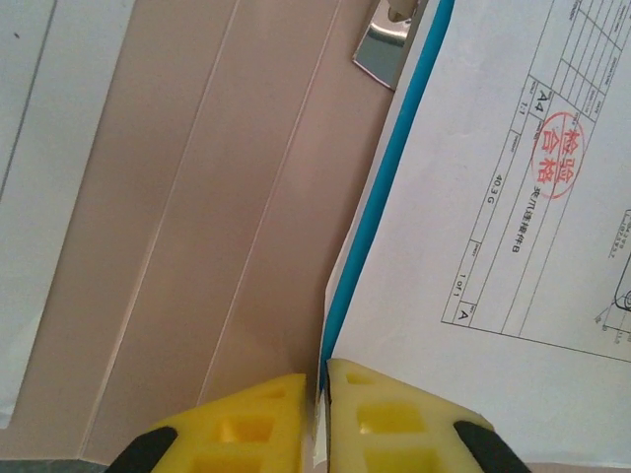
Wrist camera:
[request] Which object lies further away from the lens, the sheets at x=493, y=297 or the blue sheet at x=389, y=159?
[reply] The sheets.
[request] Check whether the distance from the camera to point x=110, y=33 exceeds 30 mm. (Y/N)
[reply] Y.
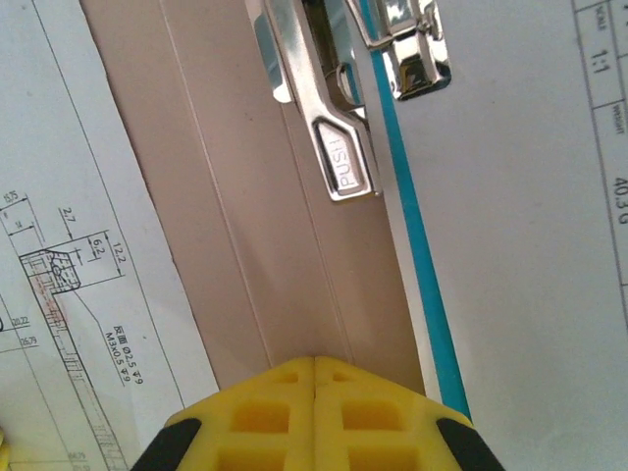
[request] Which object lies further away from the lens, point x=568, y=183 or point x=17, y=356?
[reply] Point x=17, y=356.
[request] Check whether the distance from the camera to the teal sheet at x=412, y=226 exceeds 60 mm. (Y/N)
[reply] Y.
